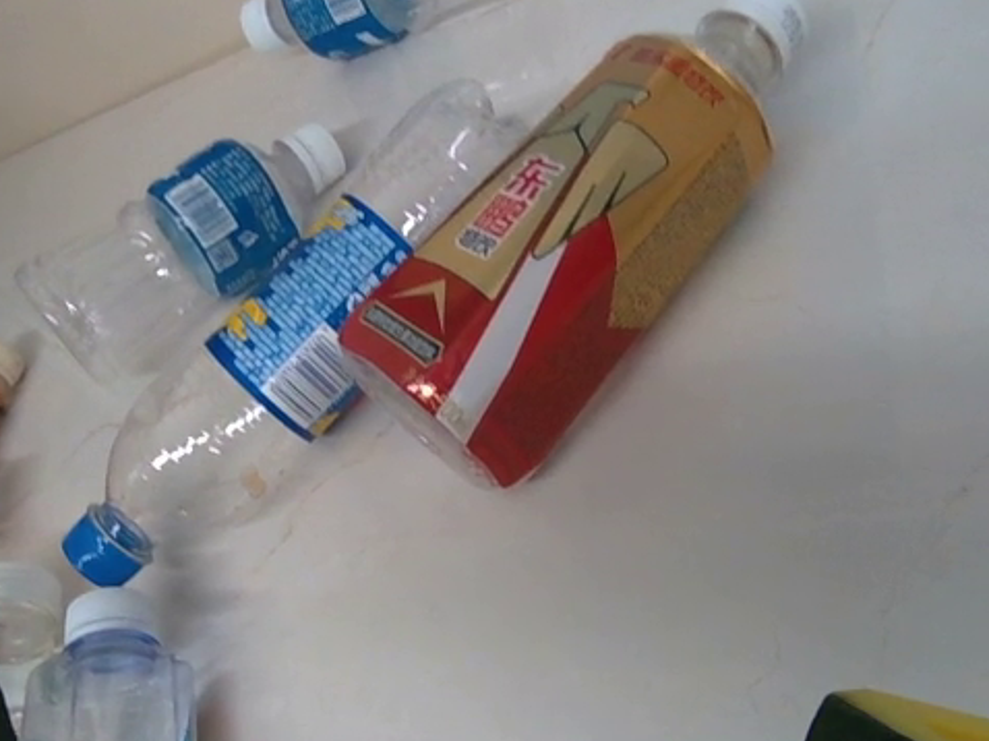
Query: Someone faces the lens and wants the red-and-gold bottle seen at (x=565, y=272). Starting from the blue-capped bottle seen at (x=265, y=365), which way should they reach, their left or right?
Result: left
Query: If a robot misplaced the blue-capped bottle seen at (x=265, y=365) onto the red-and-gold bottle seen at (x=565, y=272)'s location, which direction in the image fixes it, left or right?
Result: left
